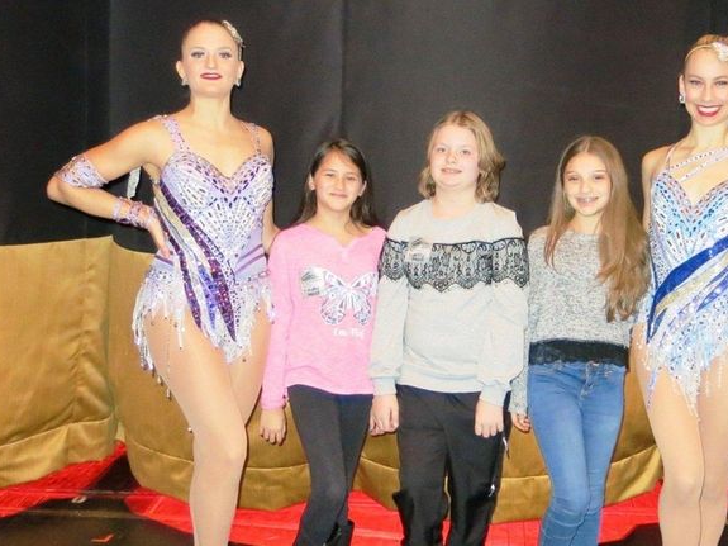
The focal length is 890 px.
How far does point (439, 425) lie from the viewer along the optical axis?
2.69m

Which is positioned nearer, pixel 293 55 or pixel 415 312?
pixel 415 312

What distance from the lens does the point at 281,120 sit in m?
3.58

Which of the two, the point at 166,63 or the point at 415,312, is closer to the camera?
the point at 415,312

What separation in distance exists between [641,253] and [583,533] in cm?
87

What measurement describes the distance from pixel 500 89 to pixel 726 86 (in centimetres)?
99

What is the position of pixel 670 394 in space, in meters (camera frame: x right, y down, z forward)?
(0.89, 0.36, 2.57)

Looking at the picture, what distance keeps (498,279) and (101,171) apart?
1.29 m

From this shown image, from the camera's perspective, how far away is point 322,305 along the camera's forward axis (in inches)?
113

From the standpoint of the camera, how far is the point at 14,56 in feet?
11.9

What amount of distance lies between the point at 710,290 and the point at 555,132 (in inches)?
43.6

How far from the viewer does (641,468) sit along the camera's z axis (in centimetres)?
376

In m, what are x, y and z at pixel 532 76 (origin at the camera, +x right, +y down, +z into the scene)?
(0.66, -0.77, 3.46)

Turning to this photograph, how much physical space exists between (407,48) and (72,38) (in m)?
1.46

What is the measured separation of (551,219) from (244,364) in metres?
1.08

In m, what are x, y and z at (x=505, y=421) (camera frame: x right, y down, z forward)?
(0.44, 0.46, 2.75)

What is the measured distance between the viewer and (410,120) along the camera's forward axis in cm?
349

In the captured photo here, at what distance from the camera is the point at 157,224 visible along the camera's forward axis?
2.76 metres

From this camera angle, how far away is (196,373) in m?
2.69

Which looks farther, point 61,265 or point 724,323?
point 61,265

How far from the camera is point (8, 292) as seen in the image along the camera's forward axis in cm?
368
